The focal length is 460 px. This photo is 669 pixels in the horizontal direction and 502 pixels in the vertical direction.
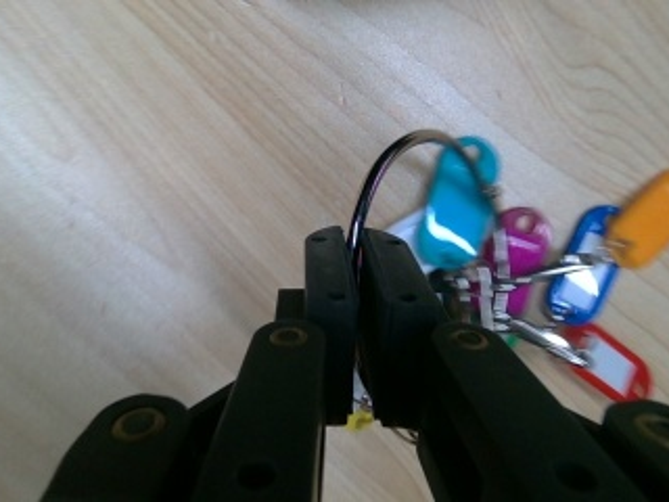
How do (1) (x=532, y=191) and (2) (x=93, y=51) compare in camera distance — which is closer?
(2) (x=93, y=51)

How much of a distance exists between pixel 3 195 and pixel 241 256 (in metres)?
0.079

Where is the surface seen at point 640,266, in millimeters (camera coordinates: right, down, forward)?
(121, 6, 185)

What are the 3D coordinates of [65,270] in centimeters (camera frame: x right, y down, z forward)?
(-9.1, 0.7, 14.9)

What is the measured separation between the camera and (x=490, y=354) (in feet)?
0.228

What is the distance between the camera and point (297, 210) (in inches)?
6.27

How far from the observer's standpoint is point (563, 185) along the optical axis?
17.5 centimetres

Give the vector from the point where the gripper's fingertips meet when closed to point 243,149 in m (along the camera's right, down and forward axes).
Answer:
(-0.035, -0.041, 0.040)

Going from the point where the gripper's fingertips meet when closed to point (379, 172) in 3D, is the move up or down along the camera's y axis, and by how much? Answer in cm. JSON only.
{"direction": "up", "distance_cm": 3.4}

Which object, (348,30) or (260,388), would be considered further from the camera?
(348,30)

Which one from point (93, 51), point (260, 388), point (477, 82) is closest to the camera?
point (260, 388)

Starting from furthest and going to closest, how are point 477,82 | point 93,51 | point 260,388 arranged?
point 477,82
point 93,51
point 260,388

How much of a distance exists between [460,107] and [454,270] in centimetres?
5.8

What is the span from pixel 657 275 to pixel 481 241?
0.268 ft

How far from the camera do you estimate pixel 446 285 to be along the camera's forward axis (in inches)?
6.57

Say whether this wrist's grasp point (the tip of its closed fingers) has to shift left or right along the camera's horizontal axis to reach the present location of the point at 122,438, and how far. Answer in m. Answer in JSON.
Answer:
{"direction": "left", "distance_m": 0.029}

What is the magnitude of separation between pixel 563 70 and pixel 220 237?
0.449ft

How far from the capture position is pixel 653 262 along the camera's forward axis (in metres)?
0.187

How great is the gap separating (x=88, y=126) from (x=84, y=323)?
0.218 ft

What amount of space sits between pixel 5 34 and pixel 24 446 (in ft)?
0.456

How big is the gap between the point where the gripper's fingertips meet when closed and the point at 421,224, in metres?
0.062

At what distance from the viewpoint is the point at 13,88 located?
0.138 metres

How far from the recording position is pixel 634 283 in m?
0.187

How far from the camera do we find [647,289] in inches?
7.44

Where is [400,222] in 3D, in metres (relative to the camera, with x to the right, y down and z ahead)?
(0.023, -0.010, 0.165)

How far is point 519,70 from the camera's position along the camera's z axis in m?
0.164

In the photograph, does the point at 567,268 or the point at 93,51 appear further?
the point at 567,268
